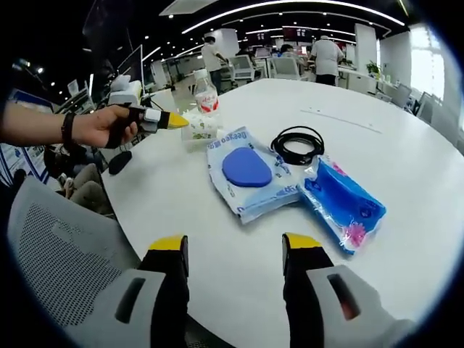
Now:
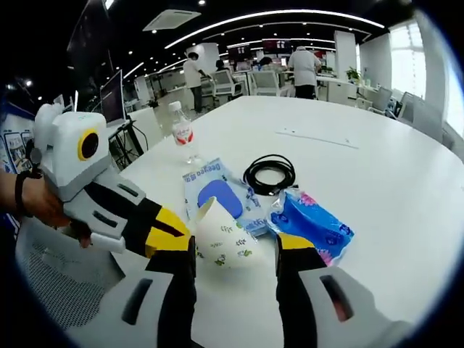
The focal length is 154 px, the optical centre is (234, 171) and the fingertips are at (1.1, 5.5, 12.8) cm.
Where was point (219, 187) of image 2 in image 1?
[245, 154]
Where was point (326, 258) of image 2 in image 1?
[360, 232]
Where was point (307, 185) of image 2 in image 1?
[336, 159]
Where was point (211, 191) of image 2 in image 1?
[236, 158]
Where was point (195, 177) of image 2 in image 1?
[219, 144]
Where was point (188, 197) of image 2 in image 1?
[211, 163]
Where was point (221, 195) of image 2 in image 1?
[248, 162]
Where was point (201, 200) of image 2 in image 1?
[226, 166]
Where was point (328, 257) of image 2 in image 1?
[362, 230]
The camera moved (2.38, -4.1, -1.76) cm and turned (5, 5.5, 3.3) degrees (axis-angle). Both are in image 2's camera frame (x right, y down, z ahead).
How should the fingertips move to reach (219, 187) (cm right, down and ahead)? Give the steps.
Match in image 1: (245, 154)
Lens distortion: small
Without the rotation = (245, 154) rotated by (-5, -5.5, -3.3) degrees = (230, 167)
Shift in y = 167 - 187 = -20 px
Pixels from centre = 167 - 171 = -4 px
Depth = (focal length * move down - pixels from centre * move ahead) / shift = (154 * (-4.1) - (-4) * (-1.76)) / (-20) = (-631.4 - 7.04) / (-20) = -638.44 / (-20) = 31.9 cm
Right of the camera = (x - centre x) * depth / focal length = (219 - 234) * 31.9 / 154 = -3.1 cm
Down from the camera = (y - centre y) * depth / focal length = (187 - 171) * 31.9 / 154 = 3.3 cm
From the fingertips = (right, down, depth) - fingertips = (-3.1, 3.3, 31.9) - (1.1, 5.5, 12.8) = (-4.2, -2.2, 19.1) cm
Between the fingers? no
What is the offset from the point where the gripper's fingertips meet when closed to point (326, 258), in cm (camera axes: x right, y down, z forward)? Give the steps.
Match in image 1: (360, 232)
Lens distortion: too large to triangulate
Estimated depth: about 15.8 cm
Right of the camera: about 12.7 cm
Down from the camera: about 12.0 cm
From the fingertips = (right, down, depth) - fingertips = (12.7, 12.0, 15.8) - (1.1, 5.5, 12.8) = (11.6, 6.5, 3.0) cm
Between the fingers? no
